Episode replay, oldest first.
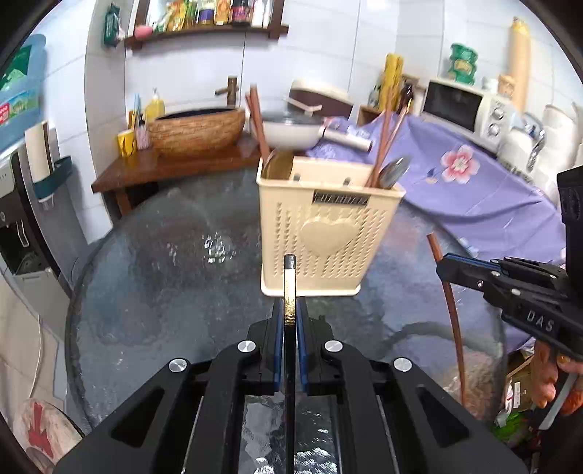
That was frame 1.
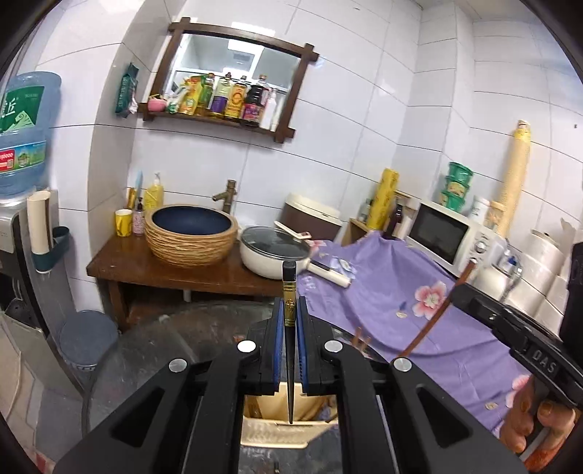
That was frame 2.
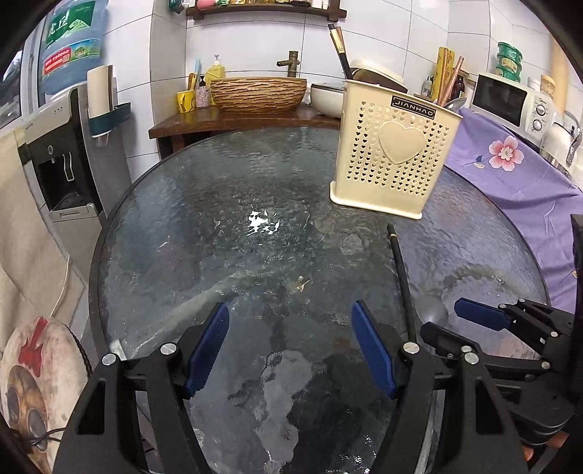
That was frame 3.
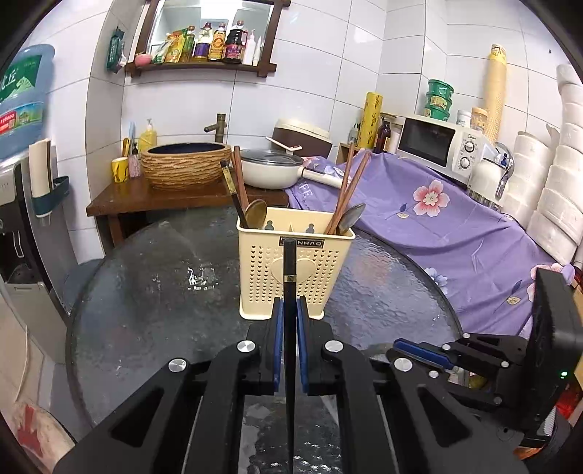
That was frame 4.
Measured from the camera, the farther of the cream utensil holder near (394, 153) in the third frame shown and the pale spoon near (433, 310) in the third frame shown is the cream utensil holder.
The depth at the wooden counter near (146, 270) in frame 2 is 67 cm.
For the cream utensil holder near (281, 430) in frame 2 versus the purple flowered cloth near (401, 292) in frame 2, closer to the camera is the cream utensil holder.
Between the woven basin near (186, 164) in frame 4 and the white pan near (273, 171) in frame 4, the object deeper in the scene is the white pan.
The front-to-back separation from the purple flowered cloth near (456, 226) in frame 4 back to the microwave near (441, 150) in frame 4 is 13 cm.
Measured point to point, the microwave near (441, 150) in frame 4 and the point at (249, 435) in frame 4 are 112 cm apart.
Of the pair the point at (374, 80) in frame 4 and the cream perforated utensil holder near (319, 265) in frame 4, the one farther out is the point at (374, 80) in frame 4.
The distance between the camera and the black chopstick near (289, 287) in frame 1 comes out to 12 cm.
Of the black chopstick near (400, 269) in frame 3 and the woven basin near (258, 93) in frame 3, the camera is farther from the woven basin.
